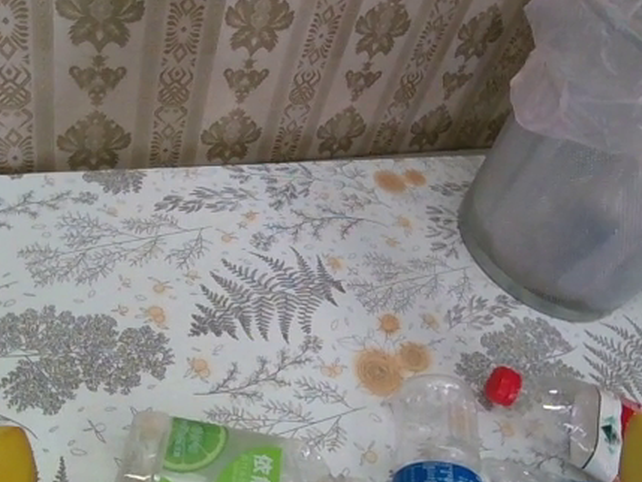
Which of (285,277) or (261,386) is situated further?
(285,277)

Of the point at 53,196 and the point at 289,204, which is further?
the point at 289,204

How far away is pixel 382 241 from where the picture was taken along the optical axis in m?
0.62

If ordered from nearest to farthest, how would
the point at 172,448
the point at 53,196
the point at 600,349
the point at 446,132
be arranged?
the point at 172,448
the point at 53,196
the point at 600,349
the point at 446,132

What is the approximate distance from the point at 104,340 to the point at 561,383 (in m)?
0.42

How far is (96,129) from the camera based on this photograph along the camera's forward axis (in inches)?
21.51

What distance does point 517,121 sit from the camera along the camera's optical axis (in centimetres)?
57.9

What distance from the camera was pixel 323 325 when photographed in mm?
521

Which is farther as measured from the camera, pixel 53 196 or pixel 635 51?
pixel 53 196

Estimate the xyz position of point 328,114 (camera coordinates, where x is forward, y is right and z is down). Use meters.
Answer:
(0.668, 0.009, -0.145)

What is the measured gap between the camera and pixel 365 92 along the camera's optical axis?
2.188ft

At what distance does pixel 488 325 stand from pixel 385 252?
127 mm

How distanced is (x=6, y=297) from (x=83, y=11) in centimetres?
23.4

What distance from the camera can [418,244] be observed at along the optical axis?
63.5cm

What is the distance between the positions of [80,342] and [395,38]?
438 mm

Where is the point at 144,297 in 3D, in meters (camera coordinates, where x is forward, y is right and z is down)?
(0.482, -0.147, 0.047)

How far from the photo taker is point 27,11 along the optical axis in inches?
17.36

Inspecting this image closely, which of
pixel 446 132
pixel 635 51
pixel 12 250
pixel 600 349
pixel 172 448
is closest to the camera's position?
pixel 172 448

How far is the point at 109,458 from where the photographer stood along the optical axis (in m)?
0.39

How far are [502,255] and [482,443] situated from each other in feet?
0.68

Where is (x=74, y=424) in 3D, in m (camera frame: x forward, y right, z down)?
(0.396, -0.169, 0.126)

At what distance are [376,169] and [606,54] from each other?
0.999ft

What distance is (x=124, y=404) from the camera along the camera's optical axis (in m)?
0.42
